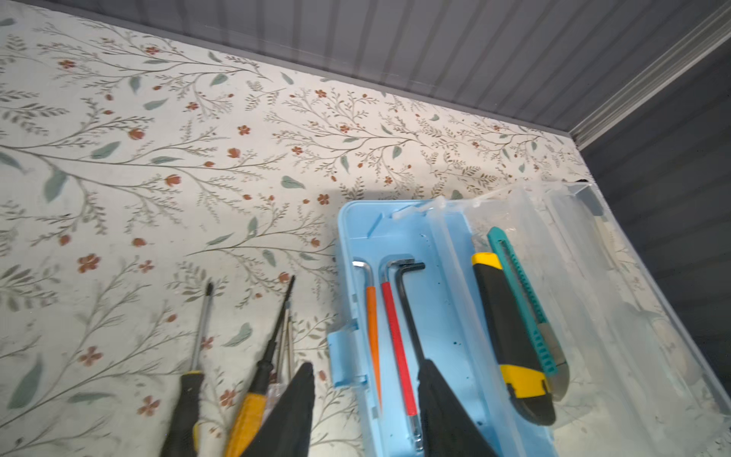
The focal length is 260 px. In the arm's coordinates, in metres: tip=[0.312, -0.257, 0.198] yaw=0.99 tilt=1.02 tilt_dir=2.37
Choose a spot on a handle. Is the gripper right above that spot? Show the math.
Handle: pixel (404, 378)
Going straight down, the gripper lands at: (306, 383)
Error right in the picture ≈ 0.100 m
Error up in the picture ≈ 0.004 m
Picture right, in the arm's axes = (cos(yaw), sin(yaw)) = (cos(0.99), sin(0.99)) = (0.549, 0.836)
Picture up, in the arm's axes = (-sin(yaw), cos(yaw)) = (-0.836, 0.549)
Move = error right · picture right + error up · picture up = 0.100 · (0.549, 0.836) + 0.004 · (-0.836, 0.549) = (0.052, 0.086) m
Target = tip + move = (0.312, -0.257) + (0.052, 0.086) = (0.364, -0.171) m
Length of the move = √(0.052² + 0.086²) = 0.100 m
Lined up (within 0.02 m)? 0.100 ≥ 0.02, so no
